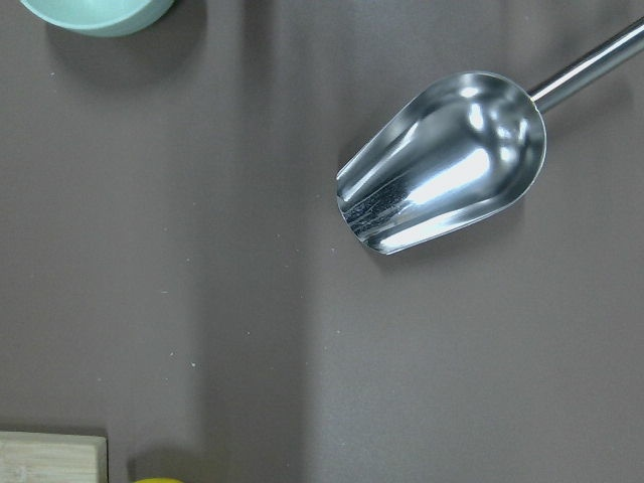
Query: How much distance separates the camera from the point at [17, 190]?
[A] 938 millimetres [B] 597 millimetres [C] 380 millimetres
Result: C
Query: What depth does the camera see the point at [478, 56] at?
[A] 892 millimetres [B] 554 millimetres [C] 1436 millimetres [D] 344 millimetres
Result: D
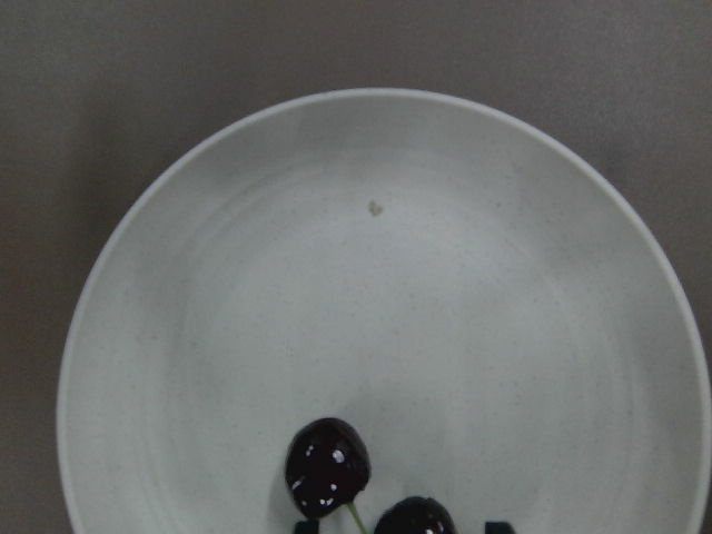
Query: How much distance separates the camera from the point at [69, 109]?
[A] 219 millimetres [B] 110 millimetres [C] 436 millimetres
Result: A
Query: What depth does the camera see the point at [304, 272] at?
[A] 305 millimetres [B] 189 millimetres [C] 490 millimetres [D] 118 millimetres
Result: B
